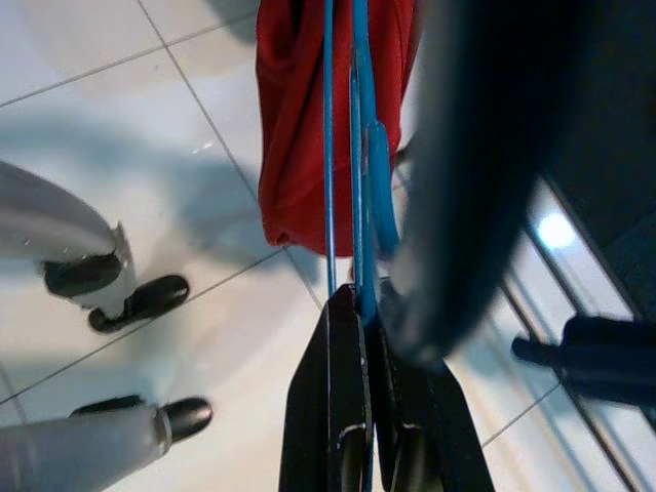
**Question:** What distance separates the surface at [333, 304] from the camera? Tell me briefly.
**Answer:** About 0.090 m from the camera.

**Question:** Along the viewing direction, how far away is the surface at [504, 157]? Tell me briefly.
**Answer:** About 0.084 m from the camera.

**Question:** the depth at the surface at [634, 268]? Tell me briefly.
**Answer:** 0.918 m.

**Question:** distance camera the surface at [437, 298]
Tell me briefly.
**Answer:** Around 0.084 m.

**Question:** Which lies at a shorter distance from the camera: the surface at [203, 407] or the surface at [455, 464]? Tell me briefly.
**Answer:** Closer: the surface at [455, 464]

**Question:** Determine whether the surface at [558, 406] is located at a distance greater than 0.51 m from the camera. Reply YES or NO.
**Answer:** YES

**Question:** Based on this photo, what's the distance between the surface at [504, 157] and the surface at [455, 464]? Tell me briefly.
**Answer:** approx 0.059 m

